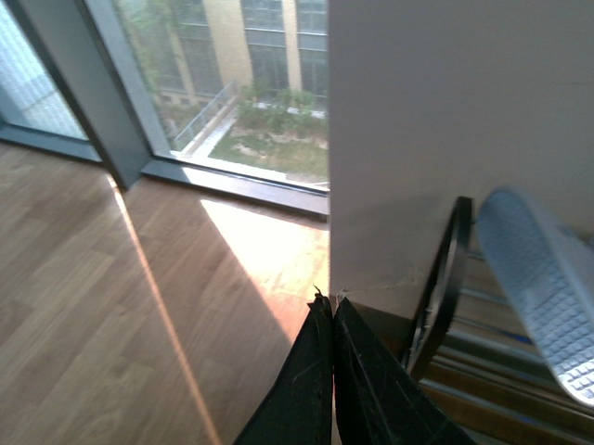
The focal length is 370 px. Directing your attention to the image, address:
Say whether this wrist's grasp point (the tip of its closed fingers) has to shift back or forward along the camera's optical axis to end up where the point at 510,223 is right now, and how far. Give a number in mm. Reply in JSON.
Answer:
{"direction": "forward", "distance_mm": 264}

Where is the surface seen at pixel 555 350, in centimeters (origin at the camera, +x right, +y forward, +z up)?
(20.8, 29.5, -9.9)

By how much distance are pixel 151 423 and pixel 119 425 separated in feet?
0.27

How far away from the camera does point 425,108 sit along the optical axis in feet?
1.35

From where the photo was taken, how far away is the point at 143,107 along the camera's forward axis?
1309 millimetres

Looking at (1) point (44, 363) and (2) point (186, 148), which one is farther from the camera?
(2) point (186, 148)

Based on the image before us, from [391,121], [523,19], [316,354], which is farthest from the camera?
[391,121]

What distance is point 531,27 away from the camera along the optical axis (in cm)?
32.4

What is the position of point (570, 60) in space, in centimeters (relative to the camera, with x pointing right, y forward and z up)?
(24.5, 32.9, 15.0)

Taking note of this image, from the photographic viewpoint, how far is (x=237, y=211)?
1.26 metres

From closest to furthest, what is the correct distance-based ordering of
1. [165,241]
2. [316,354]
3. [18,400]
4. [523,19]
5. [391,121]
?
[316,354] < [523,19] < [391,121] < [18,400] < [165,241]

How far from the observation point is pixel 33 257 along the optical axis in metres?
1.21

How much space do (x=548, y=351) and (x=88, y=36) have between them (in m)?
1.35

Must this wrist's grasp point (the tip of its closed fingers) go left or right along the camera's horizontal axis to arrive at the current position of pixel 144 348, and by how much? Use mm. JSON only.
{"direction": "left", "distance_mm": 404}

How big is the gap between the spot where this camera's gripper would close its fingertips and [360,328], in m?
0.02

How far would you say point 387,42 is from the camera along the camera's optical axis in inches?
14.96

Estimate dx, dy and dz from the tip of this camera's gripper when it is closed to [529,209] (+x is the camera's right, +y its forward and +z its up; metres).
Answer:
(0.206, 0.238, 0.038)

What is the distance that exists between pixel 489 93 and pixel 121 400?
0.97m

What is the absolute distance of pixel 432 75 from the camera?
38.5 centimetres

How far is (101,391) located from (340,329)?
3.358 feet

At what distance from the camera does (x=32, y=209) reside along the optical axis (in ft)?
4.47

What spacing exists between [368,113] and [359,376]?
418 millimetres

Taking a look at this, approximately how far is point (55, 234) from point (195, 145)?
0.57 metres

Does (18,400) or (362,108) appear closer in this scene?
(362,108)

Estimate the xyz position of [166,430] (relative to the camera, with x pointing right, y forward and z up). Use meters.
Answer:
(-0.290, 0.817, -0.452)

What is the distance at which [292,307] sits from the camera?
98.9 centimetres

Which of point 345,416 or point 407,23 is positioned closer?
point 345,416
